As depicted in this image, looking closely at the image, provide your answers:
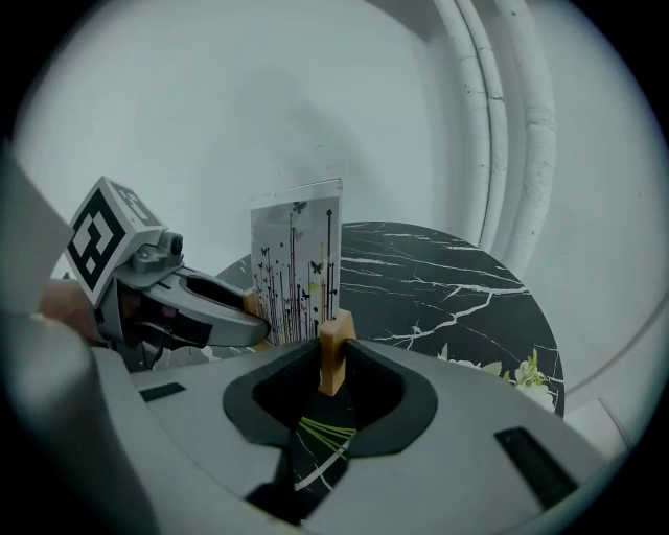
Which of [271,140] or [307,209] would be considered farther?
[271,140]

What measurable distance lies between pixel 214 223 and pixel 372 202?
609mm

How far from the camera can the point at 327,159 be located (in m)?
0.488

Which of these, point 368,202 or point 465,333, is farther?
point 368,202

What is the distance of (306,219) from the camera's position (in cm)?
10.6

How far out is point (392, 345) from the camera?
0.588 feet

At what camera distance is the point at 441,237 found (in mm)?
356

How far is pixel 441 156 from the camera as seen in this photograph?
1.807ft

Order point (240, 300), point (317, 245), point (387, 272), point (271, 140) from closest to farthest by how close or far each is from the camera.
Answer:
1. point (317, 245)
2. point (240, 300)
3. point (387, 272)
4. point (271, 140)

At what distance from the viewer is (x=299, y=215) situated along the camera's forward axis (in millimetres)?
107

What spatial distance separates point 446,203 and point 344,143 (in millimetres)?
577

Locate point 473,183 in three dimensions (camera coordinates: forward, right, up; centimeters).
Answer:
(50.1, 58.8, 35.0)

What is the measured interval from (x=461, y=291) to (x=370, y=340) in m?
0.170

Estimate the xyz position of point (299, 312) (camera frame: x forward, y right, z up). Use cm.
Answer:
(11.9, -2.8, -3.7)

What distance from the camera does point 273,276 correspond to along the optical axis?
0.125 meters

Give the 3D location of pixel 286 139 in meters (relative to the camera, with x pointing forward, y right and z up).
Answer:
(0.427, -0.159, 0.414)

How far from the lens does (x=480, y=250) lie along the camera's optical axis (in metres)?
0.282

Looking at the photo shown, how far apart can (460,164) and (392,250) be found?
0.606m

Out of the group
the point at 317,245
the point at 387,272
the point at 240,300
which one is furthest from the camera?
the point at 387,272

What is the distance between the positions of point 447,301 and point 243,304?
27.8cm

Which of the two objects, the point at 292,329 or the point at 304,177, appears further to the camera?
the point at 304,177

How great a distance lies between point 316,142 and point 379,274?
0.482 metres

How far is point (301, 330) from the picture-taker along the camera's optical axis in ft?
0.393
